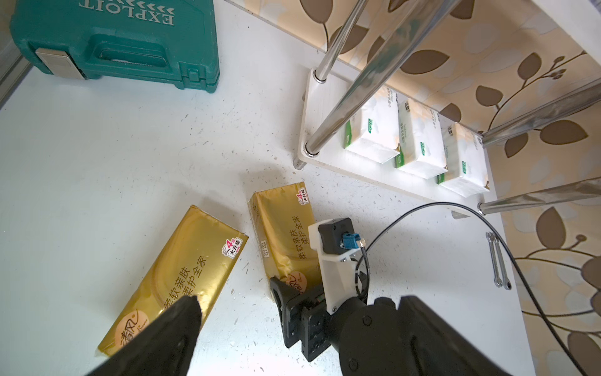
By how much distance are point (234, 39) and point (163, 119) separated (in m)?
0.233

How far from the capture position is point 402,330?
95 mm

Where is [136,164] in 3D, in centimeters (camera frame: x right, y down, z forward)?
(-24.5, -3.2, 31.6)

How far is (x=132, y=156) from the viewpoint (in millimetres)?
317

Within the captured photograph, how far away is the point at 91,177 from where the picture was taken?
0.291 metres

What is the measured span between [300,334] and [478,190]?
0.464m

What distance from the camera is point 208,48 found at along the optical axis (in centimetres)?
35.1

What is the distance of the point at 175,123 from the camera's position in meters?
0.354

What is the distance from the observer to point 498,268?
1.864 feet

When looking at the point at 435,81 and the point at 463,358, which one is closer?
the point at 463,358

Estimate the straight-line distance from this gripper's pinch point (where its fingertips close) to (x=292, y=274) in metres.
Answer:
0.195

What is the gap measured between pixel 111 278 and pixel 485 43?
874mm

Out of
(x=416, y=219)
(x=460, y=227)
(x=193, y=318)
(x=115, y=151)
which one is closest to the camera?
(x=193, y=318)

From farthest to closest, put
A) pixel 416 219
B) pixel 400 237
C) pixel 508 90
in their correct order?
1. pixel 508 90
2. pixel 416 219
3. pixel 400 237

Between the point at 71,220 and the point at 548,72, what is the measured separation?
3.471 feet

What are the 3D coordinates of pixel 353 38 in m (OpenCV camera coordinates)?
(0.141, -0.362, 0.543)

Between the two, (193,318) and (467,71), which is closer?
(193,318)

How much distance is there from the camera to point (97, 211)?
28.3cm

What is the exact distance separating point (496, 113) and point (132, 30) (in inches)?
38.57

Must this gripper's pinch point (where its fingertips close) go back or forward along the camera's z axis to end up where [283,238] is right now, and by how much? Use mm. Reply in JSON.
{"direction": "forward", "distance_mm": 198}

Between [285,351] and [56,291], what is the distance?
11.86 inches

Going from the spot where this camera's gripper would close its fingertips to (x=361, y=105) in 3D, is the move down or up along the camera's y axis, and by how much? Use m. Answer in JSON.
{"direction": "up", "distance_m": 0.142}

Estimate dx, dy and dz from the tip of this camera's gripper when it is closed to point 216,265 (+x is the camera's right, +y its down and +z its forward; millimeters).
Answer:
(-100, 38, 158)

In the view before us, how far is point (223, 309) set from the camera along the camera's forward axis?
0.306 m

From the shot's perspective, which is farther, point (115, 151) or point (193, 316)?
point (115, 151)

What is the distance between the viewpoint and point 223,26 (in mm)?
449

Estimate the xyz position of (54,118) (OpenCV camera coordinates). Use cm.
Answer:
(-34.4, -9.1, 29.4)
